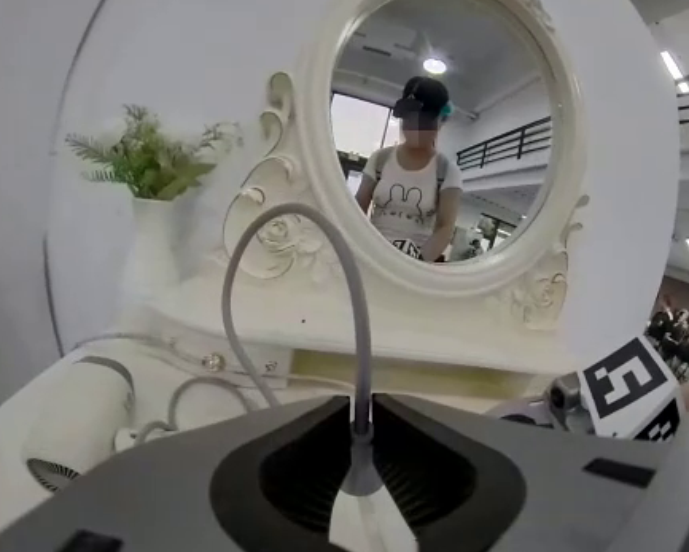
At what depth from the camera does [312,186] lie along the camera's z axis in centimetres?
32.6

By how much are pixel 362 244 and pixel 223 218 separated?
0.212 metres

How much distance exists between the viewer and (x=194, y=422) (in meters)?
0.210

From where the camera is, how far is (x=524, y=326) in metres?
0.408

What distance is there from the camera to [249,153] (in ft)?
1.056

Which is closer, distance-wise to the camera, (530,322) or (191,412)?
(191,412)

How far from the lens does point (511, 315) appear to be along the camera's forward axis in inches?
15.90

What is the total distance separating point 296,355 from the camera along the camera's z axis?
0.290 metres

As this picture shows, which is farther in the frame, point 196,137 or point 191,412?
point 196,137

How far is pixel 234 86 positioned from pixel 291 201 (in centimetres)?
21.9

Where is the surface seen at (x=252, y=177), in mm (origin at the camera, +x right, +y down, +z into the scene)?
(-136, -144, 327)

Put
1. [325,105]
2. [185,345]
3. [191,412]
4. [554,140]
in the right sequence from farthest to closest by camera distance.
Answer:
[554,140] > [325,105] > [185,345] > [191,412]

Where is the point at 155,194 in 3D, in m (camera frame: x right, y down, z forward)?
(-0.244, -0.103, 0.257)

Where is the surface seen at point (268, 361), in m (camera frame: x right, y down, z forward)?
(-0.092, 0.103, 0.273)

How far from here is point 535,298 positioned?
0.393 m

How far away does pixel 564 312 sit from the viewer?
1.327 feet

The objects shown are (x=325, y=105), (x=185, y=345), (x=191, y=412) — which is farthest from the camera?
(x=325, y=105)

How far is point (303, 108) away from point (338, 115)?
4583 millimetres

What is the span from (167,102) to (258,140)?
0.673ft

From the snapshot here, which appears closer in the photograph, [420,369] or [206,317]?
[206,317]

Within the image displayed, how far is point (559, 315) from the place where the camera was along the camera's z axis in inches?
15.97

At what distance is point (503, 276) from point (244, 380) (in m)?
0.440

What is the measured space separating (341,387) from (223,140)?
1.330 ft
